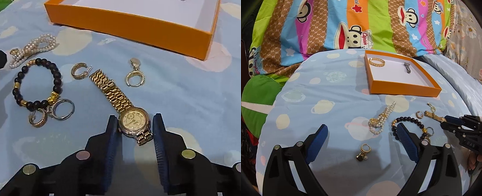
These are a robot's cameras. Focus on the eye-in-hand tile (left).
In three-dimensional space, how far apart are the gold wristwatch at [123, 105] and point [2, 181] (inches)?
About 5.0 inches, straight-line.
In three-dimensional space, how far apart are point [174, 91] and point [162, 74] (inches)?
About 0.8 inches, straight-line.
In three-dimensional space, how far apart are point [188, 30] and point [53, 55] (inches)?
About 5.7 inches, straight-line.
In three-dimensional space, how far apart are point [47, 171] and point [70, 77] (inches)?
About 4.1 inches, straight-line.
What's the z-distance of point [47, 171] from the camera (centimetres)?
I'd say 7.7 centimetres.
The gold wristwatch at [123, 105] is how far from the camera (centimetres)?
About 13.7 centimetres from the camera.
